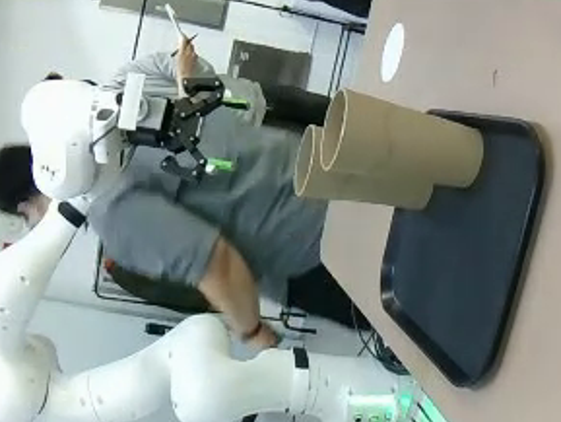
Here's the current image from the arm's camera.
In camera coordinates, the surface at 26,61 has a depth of 169.0 inches.
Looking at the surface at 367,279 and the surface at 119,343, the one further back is the surface at 119,343.
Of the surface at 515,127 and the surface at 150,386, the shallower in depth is the surface at 515,127.
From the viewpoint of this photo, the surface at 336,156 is 27.1 inches away.
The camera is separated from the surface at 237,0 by 175.8 inches.
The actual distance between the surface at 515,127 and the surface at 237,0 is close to 160.2 inches.
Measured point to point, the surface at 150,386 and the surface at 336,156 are 25.3 inches apart.
